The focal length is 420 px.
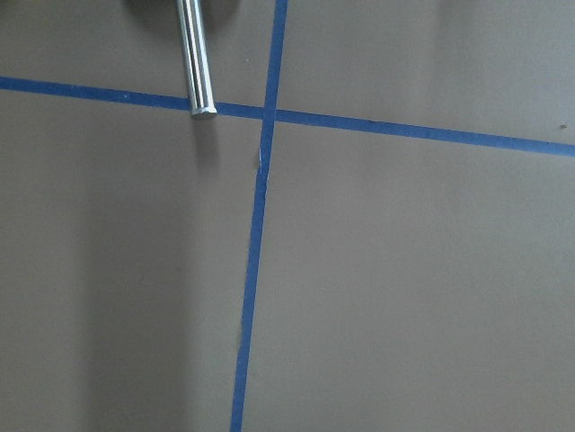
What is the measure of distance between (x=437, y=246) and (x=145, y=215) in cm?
25.5

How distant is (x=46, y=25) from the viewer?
0.33 meters

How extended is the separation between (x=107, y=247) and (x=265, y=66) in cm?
20.2

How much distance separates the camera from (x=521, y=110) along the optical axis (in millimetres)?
364

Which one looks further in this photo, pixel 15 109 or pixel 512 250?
pixel 512 250

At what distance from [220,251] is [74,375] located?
16.5cm

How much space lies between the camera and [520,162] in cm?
36.7

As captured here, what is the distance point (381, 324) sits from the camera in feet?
1.21

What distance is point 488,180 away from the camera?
367 millimetres

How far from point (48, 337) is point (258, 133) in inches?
9.78

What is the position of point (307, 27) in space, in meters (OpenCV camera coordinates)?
(0.016, -0.156, 0.348)

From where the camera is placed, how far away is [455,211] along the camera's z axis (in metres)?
0.37

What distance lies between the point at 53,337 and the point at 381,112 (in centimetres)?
33.9

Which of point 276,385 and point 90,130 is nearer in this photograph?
point 90,130

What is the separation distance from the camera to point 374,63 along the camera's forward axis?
13.90 inches

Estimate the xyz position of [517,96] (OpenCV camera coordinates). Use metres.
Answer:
(0.200, -0.103, 0.363)

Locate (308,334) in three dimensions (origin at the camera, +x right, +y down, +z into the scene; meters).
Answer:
(0.018, 0.105, 0.367)

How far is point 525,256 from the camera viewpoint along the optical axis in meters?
0.37

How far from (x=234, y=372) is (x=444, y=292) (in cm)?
19.9

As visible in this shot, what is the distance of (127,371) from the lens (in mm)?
359
